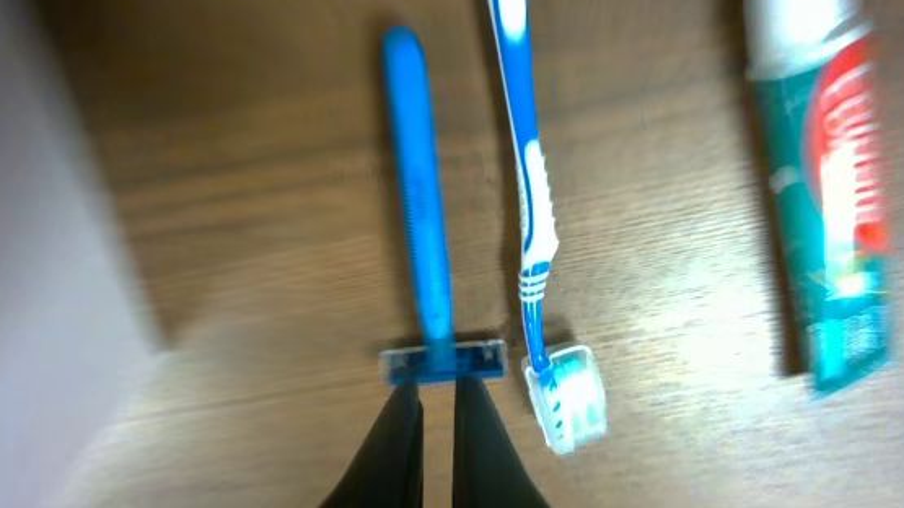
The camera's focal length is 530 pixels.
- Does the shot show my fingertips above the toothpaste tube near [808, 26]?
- no
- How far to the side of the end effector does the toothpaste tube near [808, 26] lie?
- 3.8 inches right
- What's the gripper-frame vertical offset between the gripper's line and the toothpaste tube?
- 2.3 inches up
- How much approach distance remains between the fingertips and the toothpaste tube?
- approximately 2.7 inches
